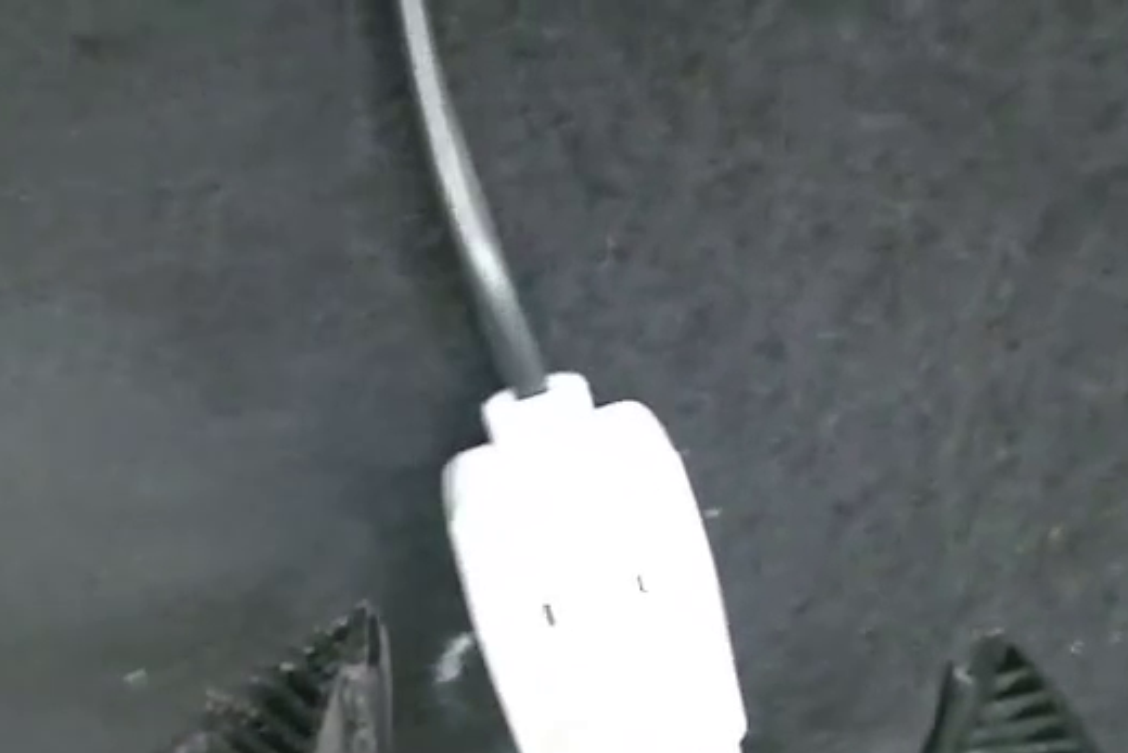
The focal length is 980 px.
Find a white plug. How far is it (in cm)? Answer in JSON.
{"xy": [599, 628], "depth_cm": 11.8}
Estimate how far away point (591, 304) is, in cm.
12.6
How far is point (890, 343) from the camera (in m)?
0.134
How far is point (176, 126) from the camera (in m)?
0.110
